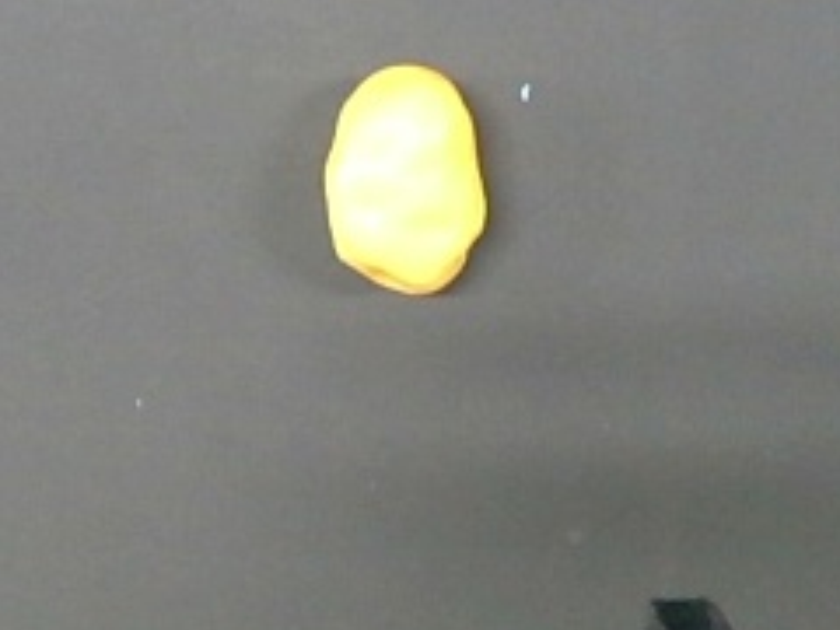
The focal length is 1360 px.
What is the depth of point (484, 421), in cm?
60.4
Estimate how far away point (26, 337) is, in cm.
60.8
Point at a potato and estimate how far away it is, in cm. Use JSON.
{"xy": [404, 180], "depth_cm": 53.6}
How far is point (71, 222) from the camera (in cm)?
60.0
